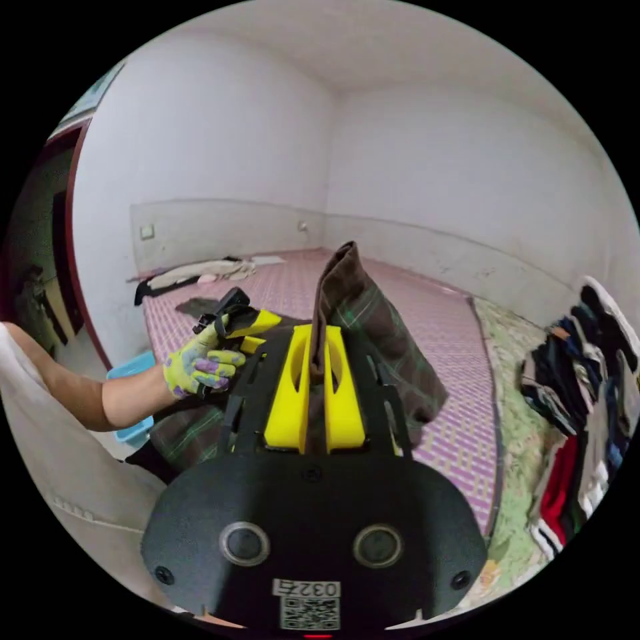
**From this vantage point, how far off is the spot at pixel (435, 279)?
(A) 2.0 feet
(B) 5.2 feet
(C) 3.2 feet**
(B) 5.2 feet

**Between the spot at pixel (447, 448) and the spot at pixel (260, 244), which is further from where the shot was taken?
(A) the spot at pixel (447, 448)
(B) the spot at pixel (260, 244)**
(B) the spot at pixel (260, 244)

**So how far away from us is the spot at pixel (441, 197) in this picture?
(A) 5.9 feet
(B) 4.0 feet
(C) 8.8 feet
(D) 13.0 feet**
(B) 4.0 feet

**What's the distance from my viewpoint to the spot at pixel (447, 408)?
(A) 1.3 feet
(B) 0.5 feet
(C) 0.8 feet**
(A) 1.3 feet

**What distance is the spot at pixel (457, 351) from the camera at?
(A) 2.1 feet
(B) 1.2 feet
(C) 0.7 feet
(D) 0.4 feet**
(A) 2.1 feet

